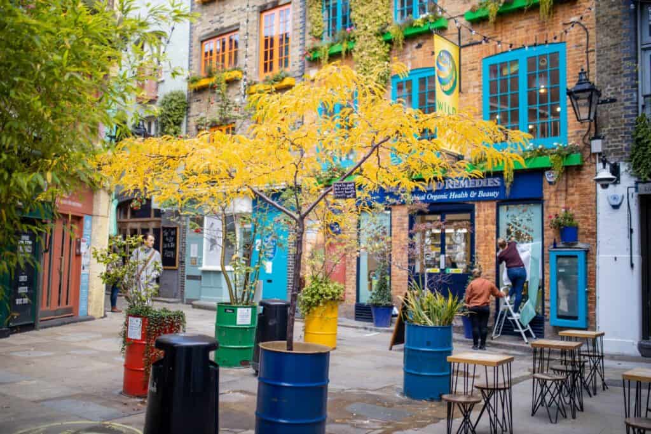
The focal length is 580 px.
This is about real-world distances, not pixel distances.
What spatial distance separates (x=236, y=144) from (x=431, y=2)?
32.2ft

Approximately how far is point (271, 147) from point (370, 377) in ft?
13.8

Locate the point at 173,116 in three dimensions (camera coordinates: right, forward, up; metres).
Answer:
(-5.77, 22.23, 3.83)

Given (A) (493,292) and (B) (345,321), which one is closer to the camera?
(A) (493,292)

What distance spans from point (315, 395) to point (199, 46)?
1933cm

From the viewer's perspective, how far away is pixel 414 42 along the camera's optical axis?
53.2 ft

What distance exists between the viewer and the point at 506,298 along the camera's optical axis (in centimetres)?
1326

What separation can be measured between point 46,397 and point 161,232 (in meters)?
15.7

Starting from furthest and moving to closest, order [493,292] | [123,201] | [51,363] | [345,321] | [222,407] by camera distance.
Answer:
[123,201] → [345,321] → [493,292] → [51,363] → [222,407]

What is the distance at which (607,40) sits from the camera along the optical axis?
12.7 m

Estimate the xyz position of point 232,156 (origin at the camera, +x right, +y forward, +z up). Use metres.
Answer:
(-1.21, 7.59, 0.78)

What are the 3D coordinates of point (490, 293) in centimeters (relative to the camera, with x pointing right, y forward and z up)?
(348, 1231, -161)

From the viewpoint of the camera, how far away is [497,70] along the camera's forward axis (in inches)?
577

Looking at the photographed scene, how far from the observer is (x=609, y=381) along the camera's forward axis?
380 inches

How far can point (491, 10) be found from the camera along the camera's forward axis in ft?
47.3

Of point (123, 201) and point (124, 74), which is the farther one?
point (123, 201)

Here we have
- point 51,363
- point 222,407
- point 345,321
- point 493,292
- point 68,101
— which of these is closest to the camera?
point 68,101

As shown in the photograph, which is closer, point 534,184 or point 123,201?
point 534,184

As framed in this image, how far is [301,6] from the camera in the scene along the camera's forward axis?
19016 millimetres

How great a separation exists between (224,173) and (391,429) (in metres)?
4.37

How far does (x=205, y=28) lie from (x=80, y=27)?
18332 mm

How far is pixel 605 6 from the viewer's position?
1275 cm

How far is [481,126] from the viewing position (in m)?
6.60
